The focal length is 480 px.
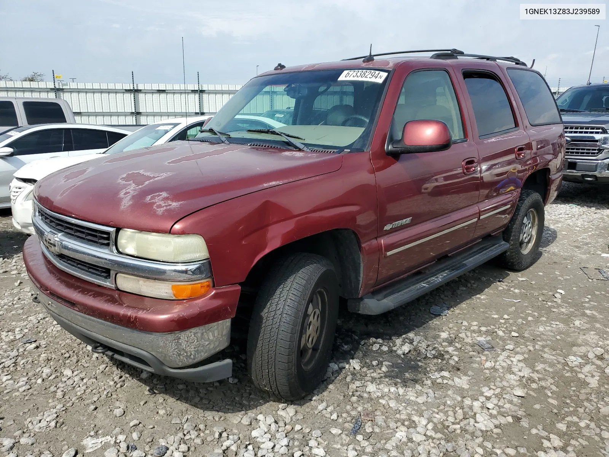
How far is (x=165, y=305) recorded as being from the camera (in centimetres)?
217

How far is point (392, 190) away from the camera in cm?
301

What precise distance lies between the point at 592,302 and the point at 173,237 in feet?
12.8

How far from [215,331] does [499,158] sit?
9.64 ft

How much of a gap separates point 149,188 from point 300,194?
29.6 inches

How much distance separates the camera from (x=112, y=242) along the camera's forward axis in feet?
7.30

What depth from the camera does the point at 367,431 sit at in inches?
101

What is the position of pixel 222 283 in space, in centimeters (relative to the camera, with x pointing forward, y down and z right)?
(223, 25, -38)

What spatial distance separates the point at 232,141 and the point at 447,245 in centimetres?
180

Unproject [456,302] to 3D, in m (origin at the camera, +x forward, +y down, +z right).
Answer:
(4.27, 0.66, 1.35)

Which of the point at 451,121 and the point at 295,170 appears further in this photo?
the point at 451,121

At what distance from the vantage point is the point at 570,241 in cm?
623

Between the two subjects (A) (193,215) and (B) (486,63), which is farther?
(B) (486,63)

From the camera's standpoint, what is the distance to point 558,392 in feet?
9.63

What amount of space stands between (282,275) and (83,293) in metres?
0.99

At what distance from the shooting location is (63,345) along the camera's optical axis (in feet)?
11.1

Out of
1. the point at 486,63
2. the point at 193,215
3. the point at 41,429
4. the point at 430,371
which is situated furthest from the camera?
the point at 486,63

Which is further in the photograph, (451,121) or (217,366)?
(451,121)

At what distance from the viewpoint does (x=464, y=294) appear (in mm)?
4465

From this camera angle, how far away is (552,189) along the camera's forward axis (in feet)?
17.0

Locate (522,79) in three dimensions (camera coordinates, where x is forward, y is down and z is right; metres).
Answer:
(4.73, -1.47, 2.14)

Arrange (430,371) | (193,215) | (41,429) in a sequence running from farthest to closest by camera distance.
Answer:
(430,371) → (41,429) → (193,215)

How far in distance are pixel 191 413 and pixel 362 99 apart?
220 centimetres
